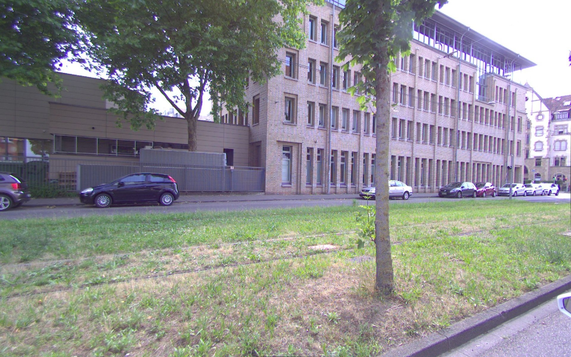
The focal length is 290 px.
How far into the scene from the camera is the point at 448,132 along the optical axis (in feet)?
112

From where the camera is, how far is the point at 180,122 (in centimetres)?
2112

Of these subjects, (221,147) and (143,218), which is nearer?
(143,218)

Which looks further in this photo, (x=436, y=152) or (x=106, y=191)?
(x=436, y=152)

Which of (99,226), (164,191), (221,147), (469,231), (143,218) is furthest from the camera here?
(221,147)

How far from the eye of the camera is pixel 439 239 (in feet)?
22.2

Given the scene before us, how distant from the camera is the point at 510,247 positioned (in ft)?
20.5

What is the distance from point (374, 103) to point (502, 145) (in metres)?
47.2

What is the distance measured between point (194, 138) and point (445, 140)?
27668 mm

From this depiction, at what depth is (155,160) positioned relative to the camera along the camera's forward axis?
57.3ft

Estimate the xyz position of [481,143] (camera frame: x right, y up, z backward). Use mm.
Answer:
(25252, 4601, -38087)

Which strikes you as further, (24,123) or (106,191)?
(24,123)

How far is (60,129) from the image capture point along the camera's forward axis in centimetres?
1753

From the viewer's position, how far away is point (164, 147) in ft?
58.4

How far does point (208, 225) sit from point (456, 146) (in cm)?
3533

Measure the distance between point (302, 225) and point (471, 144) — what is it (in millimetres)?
37320

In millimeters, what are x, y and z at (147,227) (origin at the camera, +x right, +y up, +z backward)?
(-3425, -1101, -7171)

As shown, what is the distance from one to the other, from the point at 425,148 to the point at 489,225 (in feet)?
79.2

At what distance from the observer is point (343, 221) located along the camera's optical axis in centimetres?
889

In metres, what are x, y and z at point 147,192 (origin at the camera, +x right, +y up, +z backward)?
(-6.32, -0.49, -13.16)

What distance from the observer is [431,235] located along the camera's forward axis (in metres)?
7.08

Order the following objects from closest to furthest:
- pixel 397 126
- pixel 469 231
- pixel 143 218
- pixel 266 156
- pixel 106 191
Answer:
pixel 469 231, pixel 143 218, pixel 106 191, pixel 266 156, pixel 397 126

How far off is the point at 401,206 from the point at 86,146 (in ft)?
72.9
